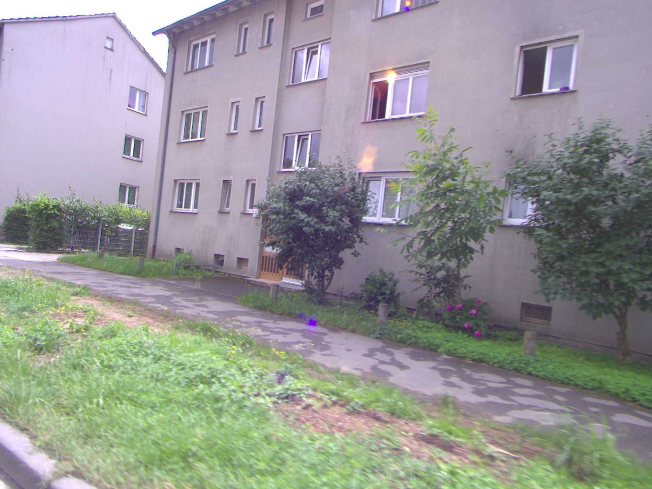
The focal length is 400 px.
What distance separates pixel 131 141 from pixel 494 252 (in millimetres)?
22498

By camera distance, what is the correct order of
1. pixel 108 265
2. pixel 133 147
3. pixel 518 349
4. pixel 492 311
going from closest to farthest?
pixel 518 349 < pixel 492 311 < pixel 108 265 < pixel 133 147

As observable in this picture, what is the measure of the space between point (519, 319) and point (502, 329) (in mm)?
409

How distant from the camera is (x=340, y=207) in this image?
8151mm

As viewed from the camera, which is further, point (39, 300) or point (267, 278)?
point (267, 278)

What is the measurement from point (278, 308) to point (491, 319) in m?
4.49

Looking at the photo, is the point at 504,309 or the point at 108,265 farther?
the point at 108,265

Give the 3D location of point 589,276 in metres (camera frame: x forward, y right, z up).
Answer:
(5.56, 3.63, -0.43)

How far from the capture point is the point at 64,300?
6684 millimetres

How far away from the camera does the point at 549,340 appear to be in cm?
790

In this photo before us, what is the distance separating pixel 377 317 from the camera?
8.49m

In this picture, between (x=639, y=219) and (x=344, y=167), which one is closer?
(x=639, y=219)

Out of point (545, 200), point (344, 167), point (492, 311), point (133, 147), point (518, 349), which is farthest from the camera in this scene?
point (133, 147)

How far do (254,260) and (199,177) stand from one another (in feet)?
13.9

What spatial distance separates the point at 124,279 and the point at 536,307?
974 cm

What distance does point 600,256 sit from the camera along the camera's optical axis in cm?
559

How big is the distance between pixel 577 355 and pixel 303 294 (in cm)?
629

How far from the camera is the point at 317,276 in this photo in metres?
9.08

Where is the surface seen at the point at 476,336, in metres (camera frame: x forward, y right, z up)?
(6.75, 2.53, -1.49)

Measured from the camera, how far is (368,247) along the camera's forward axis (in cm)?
1024

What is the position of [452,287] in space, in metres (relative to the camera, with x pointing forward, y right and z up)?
(7.88, 2.48, -0.82)

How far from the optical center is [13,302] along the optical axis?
6.04 metres

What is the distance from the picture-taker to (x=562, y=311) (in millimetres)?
7761
